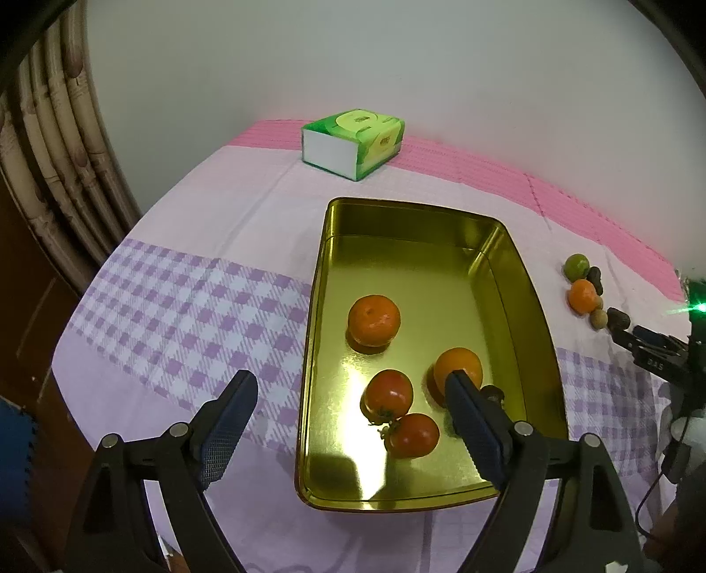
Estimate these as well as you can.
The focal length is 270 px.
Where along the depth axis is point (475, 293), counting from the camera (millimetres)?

242 millimetres.

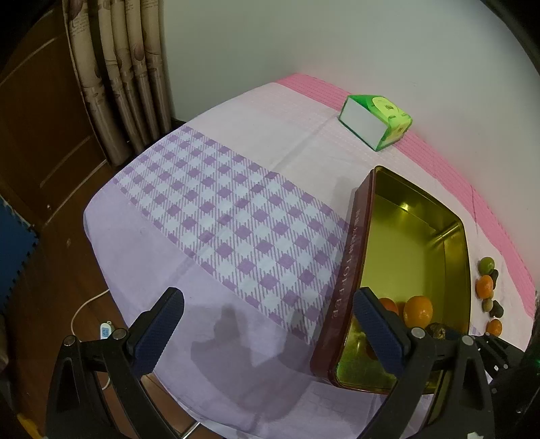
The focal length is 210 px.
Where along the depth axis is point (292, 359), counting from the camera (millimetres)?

157 millimetres.

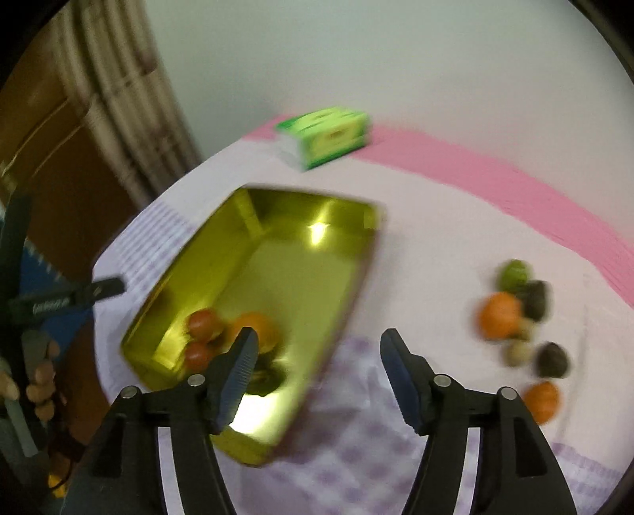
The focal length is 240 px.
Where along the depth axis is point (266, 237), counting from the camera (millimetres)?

281 millimetres.

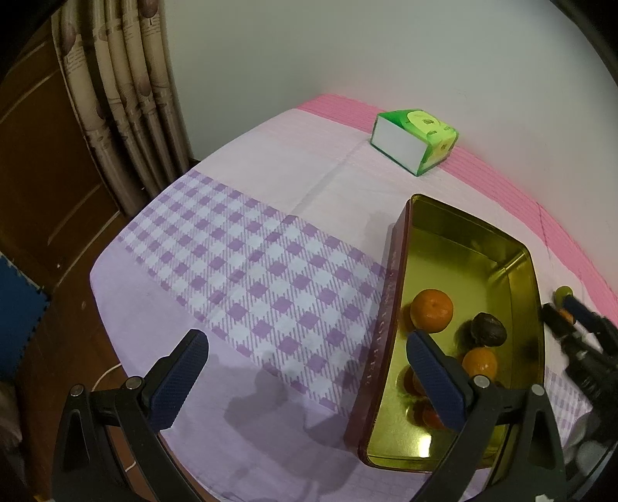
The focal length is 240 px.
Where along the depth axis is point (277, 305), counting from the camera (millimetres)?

195 millimetres.

